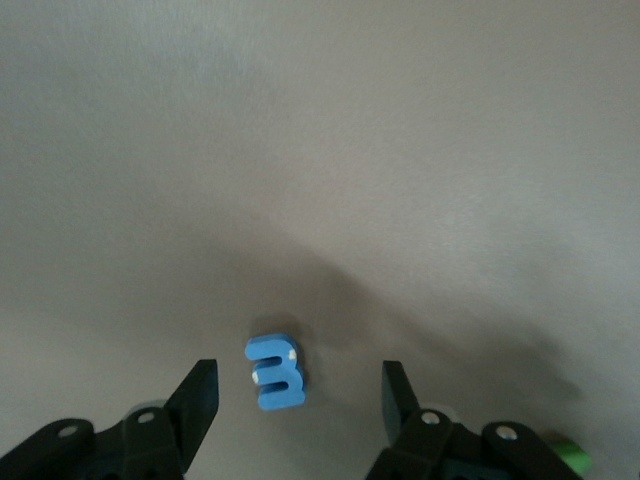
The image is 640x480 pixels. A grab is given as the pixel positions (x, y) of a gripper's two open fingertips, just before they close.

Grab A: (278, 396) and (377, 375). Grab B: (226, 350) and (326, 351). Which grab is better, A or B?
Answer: B

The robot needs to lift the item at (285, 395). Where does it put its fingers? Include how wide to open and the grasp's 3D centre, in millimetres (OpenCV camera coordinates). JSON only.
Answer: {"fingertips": [[233, 369], [321, 365]], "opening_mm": 44, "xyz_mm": [-23, 62, 194]}

